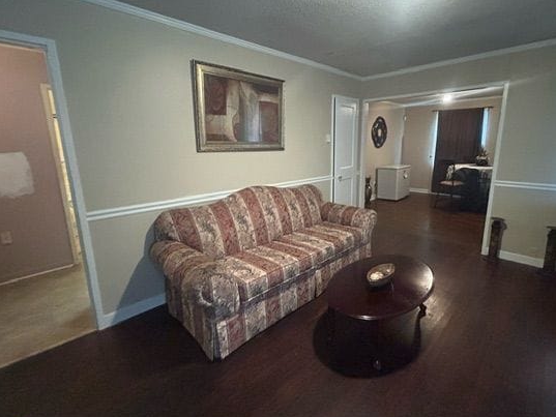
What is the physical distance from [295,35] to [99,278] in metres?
2.69

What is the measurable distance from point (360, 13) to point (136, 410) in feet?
9.89

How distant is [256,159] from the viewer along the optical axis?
290 centimetres

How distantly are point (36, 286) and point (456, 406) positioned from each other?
3.61m

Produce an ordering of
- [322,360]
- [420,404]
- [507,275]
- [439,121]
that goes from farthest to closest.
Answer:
[439,121], [507,275], [322,360], [420,404]

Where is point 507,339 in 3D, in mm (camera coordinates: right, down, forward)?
(1652, 938, 1805)

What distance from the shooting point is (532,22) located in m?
2.00

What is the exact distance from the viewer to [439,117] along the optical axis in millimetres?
6280

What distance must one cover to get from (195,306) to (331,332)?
0.97 meters

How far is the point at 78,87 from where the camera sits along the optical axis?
1847mm

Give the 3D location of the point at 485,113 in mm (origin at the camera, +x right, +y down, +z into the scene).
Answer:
(4829, -2220, 5644)

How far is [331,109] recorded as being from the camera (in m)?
3.65

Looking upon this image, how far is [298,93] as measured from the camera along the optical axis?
3.18 meters

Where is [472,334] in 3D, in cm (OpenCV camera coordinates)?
(144, 93, 187)

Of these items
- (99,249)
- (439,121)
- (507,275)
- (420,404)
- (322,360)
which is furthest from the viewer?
(439,121)

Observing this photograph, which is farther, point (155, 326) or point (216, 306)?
point (155, 326)

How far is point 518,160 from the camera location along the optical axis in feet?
9.12

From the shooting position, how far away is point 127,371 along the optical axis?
1.76 m

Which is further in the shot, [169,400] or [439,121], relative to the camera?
[439,121]

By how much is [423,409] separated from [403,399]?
0.34 ft

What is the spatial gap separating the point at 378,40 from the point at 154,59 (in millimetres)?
2102

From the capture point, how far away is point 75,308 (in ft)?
7.92

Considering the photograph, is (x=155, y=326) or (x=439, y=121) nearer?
(x=155, y=326)
